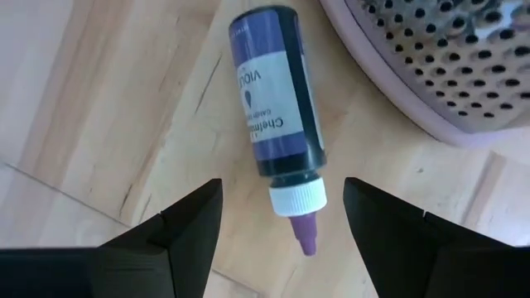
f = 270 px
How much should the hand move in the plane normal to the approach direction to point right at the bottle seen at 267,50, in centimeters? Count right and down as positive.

-0.9, -5.3

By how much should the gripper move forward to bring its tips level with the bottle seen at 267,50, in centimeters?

3.0

